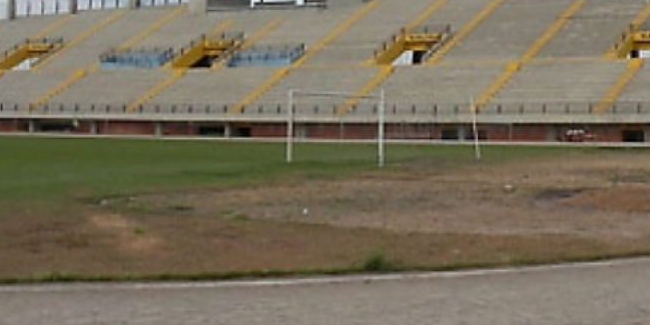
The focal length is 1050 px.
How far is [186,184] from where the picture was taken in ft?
86.8

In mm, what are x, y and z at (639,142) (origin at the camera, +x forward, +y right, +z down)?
(56797, 17173, -1094)

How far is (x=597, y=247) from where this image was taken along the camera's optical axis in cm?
1425

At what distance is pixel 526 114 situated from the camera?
60112 mm

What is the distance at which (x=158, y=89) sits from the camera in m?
75.4

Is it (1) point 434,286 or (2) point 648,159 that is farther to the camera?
(2) point 648,159

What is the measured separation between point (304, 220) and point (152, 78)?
203 ft

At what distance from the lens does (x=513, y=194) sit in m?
23.6

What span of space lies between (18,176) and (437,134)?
3699 centimetres

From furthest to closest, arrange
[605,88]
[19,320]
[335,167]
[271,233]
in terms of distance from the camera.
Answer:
[605,88] > [335,167] > [271,233] > [19,320]

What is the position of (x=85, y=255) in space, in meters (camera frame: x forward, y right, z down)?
(13.72, -3.12, 1.21)

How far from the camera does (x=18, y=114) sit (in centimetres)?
7641

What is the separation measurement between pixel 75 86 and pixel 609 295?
72.5 m

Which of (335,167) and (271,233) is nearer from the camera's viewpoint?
(271,233)

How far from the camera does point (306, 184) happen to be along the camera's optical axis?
2696cm

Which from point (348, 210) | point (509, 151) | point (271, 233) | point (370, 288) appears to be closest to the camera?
point (370, 288)

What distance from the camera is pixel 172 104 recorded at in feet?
236

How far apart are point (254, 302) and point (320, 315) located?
1.02 m

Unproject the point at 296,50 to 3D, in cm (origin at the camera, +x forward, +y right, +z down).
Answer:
(7736, -206, -828)

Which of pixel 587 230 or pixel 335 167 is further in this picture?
pixel 335 167

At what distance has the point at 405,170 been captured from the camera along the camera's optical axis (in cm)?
3326

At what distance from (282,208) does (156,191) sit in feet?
16.0

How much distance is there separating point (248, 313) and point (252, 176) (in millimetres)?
20495
